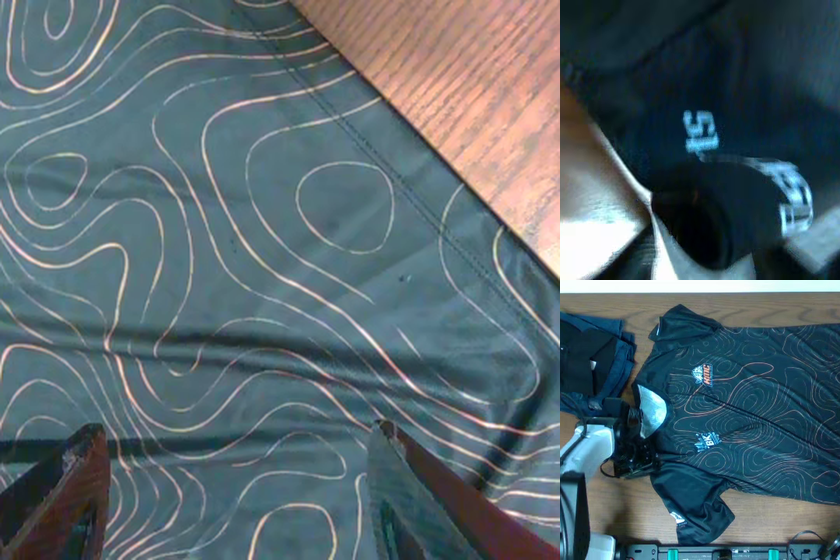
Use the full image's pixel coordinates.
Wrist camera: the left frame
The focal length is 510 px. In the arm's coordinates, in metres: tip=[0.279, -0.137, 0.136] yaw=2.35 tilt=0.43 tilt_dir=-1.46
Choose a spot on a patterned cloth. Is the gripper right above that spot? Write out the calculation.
Patterned cloth: pixel (131, 233)
Going straight down, the gripper lands at: (345, 302)
Offset right in the picture ≈ -0.112 m
Offset up in the picture ≈ 0.028 m
Picture right, in the arm's axes = (cos(yaw), sin(yaw)) = (cos(2.35), sin(2.35)) = (-0.703, 0.711)
Picture up, in the arm's axes = (-sin(yaw), cos(yaw)) = (-0.711, -0.703)
Move = offset right × picture right + offset up × picture up = -0.112 × (-0.703, 0.711) + 0.028 × (-0.711, -0.703) = (0.059, -0.099) m
Goal = tip + move = (0.279, -0.137) + (0.059, -0.099) = (0.338, -0.236) m
Distance to move = √(0.059² + (-0.099)²) = 0.115 m
Lined up (within 0.02 m)? 0.115 ≥ 0.02, so no
